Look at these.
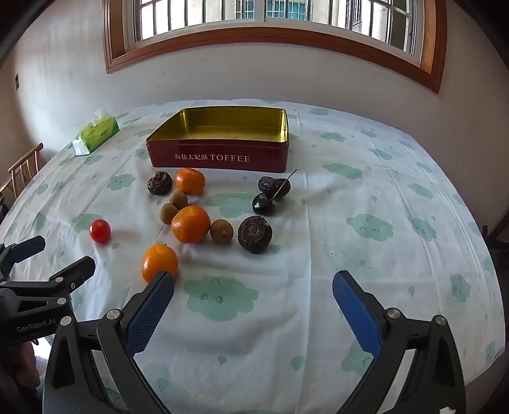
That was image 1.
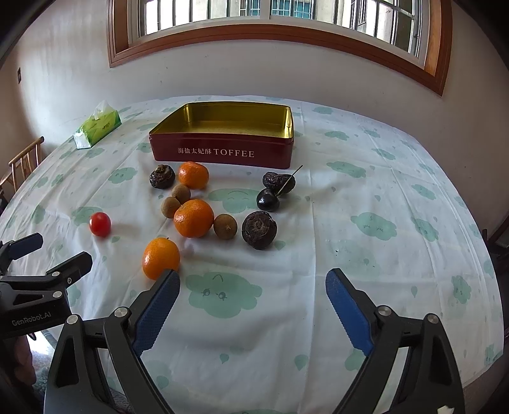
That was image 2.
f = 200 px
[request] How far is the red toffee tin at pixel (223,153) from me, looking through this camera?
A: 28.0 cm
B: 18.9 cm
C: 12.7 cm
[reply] A
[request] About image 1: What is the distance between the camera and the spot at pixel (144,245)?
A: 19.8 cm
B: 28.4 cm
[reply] A
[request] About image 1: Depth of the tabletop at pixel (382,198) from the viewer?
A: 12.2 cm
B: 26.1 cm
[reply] B
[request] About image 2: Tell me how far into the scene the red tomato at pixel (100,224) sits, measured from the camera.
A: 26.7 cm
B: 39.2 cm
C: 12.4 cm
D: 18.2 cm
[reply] D
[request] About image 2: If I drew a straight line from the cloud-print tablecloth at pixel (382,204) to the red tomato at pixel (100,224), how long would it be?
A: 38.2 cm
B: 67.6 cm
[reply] A
